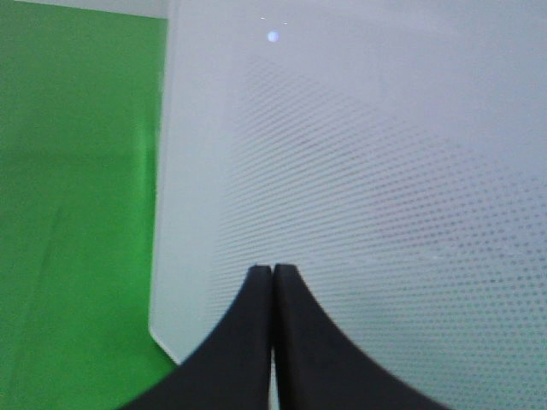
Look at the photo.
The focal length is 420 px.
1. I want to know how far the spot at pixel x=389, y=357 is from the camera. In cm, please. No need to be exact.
About 14 centimeters from the camera.
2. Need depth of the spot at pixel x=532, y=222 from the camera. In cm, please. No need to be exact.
About 10 centimeters from the camera.
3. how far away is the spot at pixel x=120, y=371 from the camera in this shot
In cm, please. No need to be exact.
27 centimeters, roughly.
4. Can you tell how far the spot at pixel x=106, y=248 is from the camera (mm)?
Its depth is about 348 millimeters.
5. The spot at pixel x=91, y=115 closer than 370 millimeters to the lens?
no
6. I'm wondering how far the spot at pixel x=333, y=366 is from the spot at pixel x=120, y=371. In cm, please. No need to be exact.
roughly 24 centimeters
